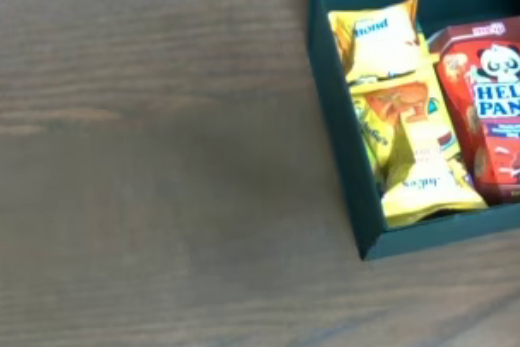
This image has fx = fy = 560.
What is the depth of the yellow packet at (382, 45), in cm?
39.0
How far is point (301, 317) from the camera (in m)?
0.384
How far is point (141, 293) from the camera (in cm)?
39.1
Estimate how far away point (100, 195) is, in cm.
41.3
